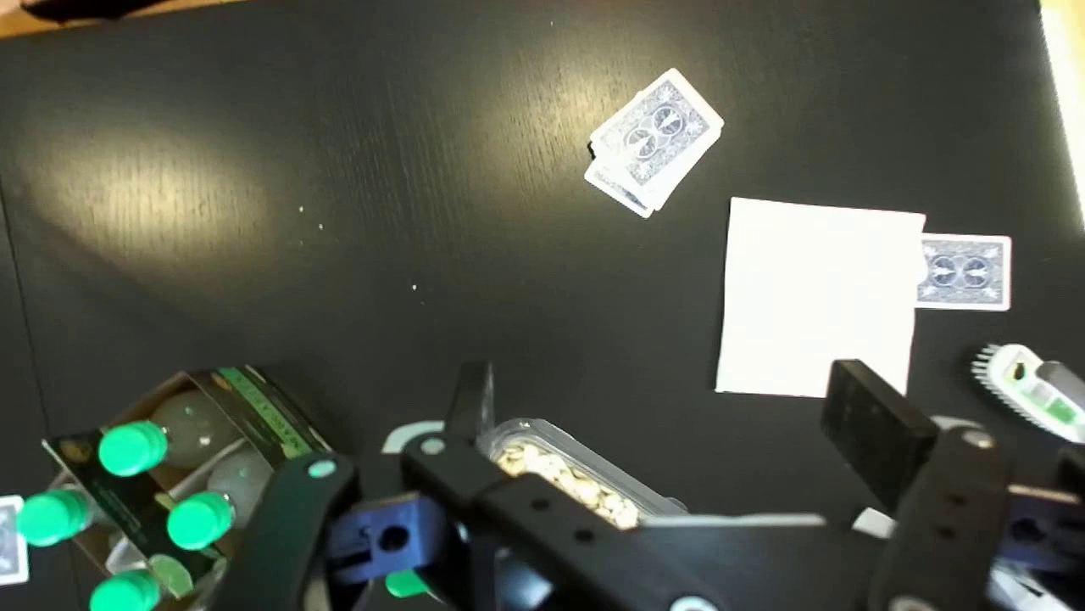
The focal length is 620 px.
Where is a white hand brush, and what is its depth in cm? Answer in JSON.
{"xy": [1038, 393], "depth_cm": 50.1}
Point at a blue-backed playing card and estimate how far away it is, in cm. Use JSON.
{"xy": [965, 271], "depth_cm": 52.6}
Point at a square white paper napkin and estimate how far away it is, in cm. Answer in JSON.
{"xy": [818, 298], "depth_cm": 51.7}
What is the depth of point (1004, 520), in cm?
8.9
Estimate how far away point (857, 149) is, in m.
0.523
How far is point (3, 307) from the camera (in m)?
0.482
